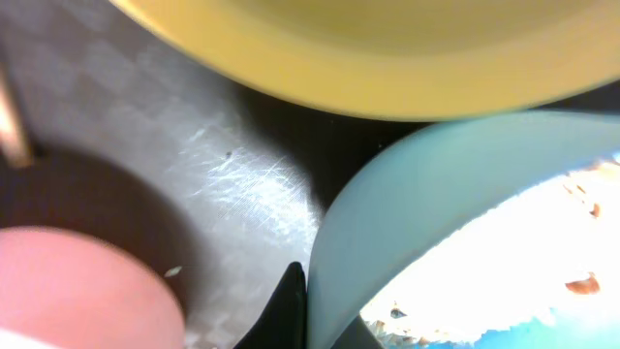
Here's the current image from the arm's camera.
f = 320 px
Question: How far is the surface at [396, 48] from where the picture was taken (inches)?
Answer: 3.3 inches

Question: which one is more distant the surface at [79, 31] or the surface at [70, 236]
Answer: the surface at [70, 236]

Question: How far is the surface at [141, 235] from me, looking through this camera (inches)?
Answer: 4.9 inches

